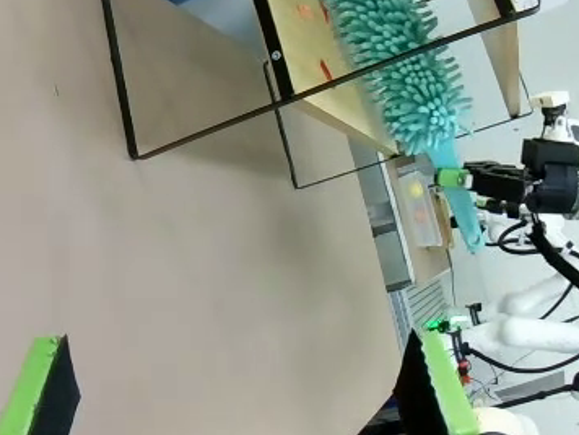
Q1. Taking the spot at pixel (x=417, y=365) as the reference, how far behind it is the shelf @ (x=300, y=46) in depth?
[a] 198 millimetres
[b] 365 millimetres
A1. [b] 365 millimetres

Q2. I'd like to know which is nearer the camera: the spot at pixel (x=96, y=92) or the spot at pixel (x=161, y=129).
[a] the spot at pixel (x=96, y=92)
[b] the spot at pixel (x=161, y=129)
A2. [a] the spot at pixel (x=96, y=92)

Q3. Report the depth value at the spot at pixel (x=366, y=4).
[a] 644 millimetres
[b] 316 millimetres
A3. [a] 644 millimetres

